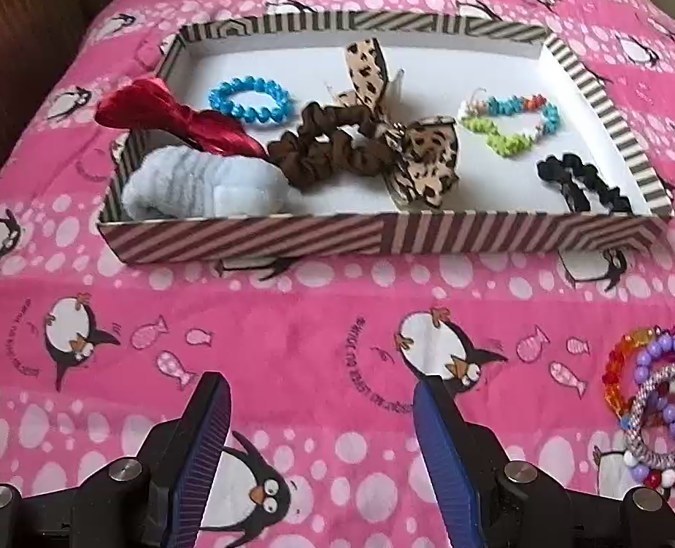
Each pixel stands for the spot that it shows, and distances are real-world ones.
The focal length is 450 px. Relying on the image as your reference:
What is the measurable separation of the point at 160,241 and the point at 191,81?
0.18m

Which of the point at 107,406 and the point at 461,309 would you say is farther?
the point at 461,309

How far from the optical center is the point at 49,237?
245 mm

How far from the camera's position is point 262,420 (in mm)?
191

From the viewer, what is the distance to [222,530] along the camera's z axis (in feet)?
0.54

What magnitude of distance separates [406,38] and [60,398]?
371 millimetres

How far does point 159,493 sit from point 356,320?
0.15m

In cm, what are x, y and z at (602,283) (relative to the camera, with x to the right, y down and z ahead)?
(15.5, 0.5, 23.1)

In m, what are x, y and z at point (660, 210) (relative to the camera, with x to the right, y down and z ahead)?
(0.200, -0.040, 0.224)

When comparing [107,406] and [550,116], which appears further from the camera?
[550,116]

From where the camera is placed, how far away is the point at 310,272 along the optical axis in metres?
0.23

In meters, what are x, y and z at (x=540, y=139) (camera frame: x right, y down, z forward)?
(0.149, -0.099, 0.295)

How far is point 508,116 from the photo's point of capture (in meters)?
0.31

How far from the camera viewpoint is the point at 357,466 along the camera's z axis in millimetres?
180

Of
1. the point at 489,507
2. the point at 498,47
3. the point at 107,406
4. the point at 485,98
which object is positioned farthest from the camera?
the point at 498,47

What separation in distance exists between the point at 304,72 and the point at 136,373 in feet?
0.85

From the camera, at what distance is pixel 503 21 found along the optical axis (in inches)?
13.09

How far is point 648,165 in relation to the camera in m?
0.23

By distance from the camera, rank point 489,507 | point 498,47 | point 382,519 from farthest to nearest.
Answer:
point 498,47 → point 382,519 → point 489,507

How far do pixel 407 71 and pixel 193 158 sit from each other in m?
0.20

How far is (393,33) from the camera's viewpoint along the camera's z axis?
0.35 meters

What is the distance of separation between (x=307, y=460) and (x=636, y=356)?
0.594 feet

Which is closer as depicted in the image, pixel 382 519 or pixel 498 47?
pixel 382 519
